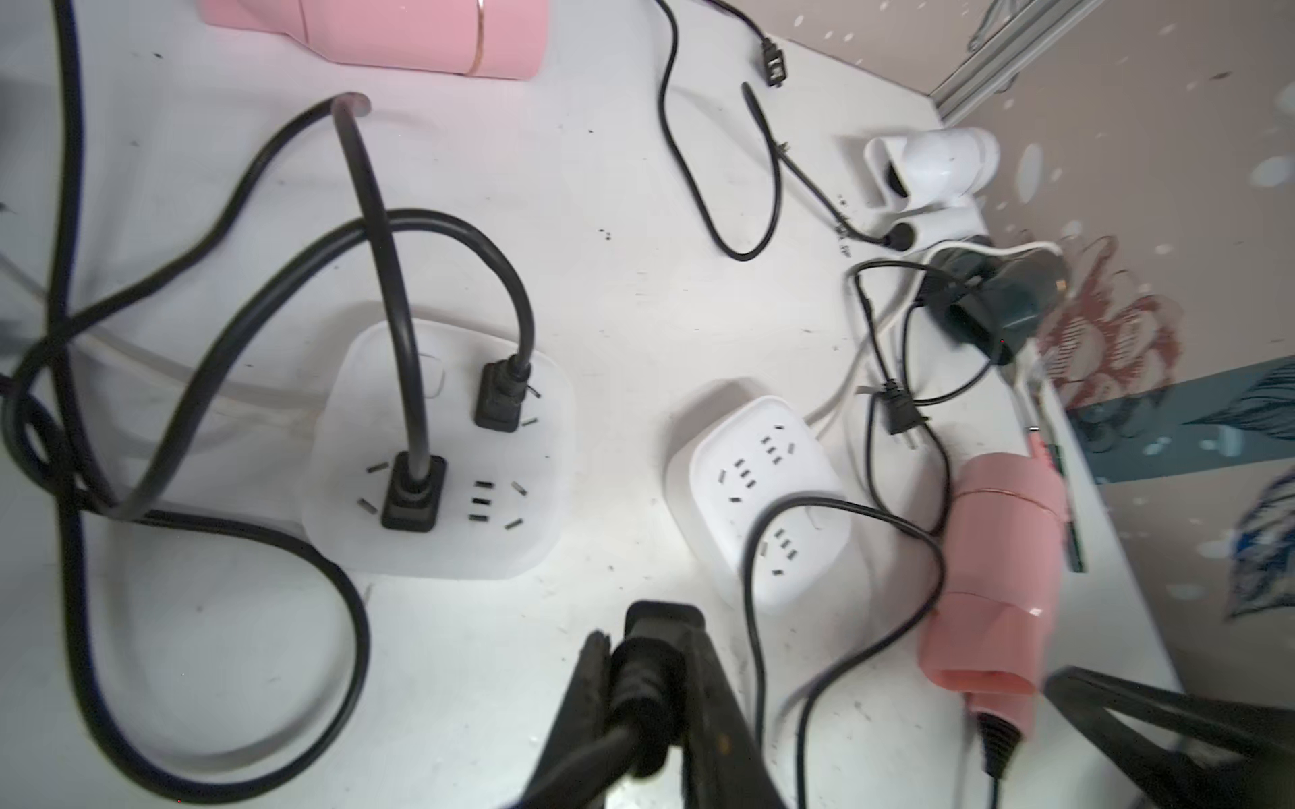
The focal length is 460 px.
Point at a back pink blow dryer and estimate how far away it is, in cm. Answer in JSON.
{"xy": [474, 38], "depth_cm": 24.1}
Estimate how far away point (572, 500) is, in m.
0.232
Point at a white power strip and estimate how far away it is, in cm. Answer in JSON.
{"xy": [757, 459], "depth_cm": 25.5}
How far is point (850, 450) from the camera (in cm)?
33.6
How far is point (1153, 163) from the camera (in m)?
0.476
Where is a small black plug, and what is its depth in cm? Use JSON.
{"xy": [411, 503], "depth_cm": 16.8}
